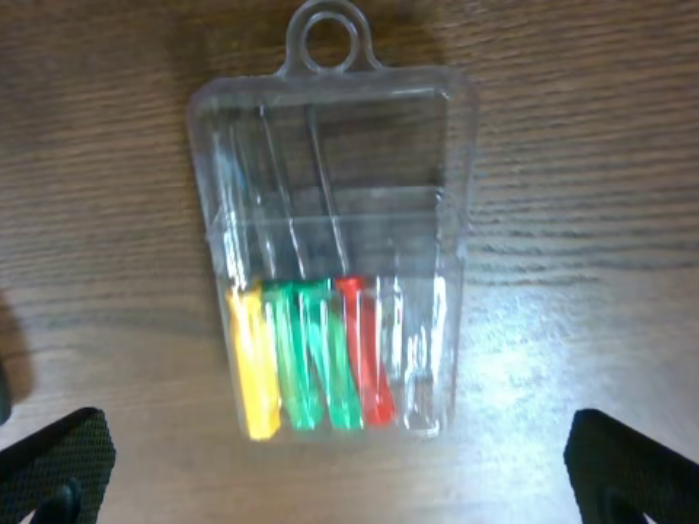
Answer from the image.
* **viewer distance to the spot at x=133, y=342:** 16.3 cm
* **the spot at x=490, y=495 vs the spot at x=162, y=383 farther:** the spot at x=490, y=495
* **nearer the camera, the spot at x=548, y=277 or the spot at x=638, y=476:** the spot at x=638, y=476
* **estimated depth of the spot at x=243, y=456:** 18.7 cm
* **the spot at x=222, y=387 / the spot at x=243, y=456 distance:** 3.5 cm
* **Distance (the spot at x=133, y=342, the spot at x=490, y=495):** 15.7 cm
